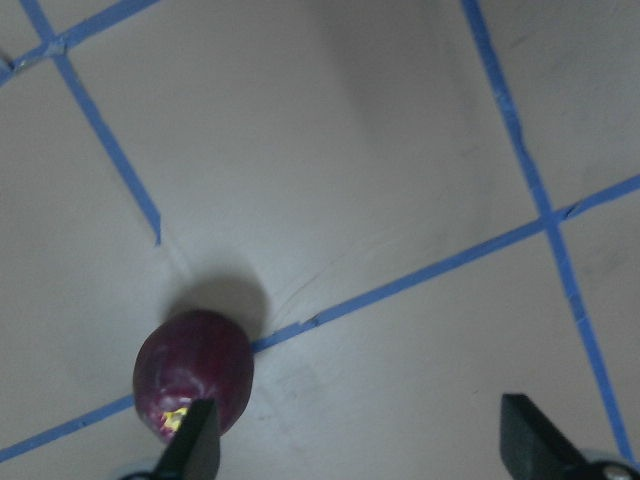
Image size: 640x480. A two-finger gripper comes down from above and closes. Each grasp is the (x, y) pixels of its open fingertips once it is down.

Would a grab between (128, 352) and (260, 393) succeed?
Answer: Yes

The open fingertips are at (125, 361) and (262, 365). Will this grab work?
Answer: Yes

